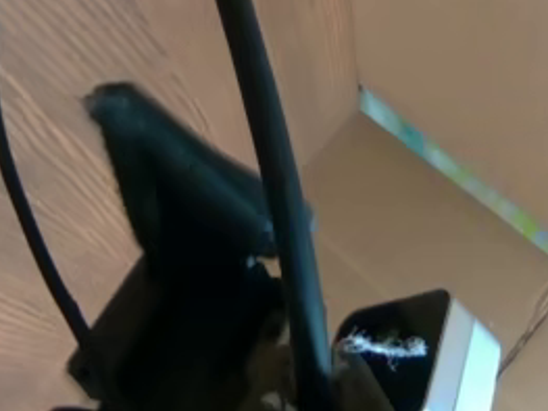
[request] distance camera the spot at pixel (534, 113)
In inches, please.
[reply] 30.1 inches
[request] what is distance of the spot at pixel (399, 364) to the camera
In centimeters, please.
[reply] 17.6 centimeters
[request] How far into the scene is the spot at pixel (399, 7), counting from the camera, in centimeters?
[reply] 80.2 centimeters
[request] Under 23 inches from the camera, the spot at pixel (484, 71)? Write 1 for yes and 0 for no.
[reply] 0
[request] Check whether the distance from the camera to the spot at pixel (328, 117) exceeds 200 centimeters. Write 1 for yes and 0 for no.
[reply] 0
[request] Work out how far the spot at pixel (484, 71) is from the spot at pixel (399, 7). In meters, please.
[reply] 0.131 meters
